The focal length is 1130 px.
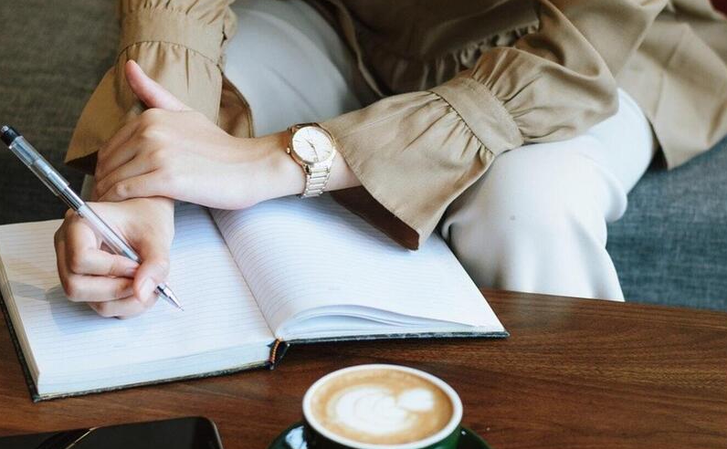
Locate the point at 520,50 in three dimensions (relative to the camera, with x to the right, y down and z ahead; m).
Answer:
(0.15, -0.16, 1.06)

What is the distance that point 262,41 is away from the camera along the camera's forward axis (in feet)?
4.21

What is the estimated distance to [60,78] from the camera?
1515mm

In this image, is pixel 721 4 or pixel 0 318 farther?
pixel 721 4

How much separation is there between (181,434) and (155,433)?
0.02 meters

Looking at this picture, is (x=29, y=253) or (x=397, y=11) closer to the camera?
(x=29, y=253)

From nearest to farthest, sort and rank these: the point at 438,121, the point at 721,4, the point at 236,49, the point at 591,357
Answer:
the point at 591,357
the point at 438,121
the point at 236,49
the point at 721,4

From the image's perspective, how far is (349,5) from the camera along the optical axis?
1373 mm

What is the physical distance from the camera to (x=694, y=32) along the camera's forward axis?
4.72ft

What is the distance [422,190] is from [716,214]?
0.45 metres

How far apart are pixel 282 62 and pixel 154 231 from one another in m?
0.44

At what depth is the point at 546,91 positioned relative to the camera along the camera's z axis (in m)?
1.06

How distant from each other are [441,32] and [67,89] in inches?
20.4

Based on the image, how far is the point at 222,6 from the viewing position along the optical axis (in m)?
1.19

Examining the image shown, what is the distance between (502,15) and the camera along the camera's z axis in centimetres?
126

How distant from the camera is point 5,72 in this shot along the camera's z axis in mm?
1527

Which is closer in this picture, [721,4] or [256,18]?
[256,18]

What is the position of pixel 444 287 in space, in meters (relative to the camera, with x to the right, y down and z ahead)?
(0.06, 0.05, 0.90)

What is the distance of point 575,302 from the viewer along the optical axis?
918 millimetres

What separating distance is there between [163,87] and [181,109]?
0.22ft

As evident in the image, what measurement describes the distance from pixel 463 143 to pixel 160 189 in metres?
0.28

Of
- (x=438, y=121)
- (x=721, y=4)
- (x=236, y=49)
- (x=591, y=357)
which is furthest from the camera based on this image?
(x=721, y=4)

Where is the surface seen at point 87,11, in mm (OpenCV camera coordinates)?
(-405, -312, 1676)
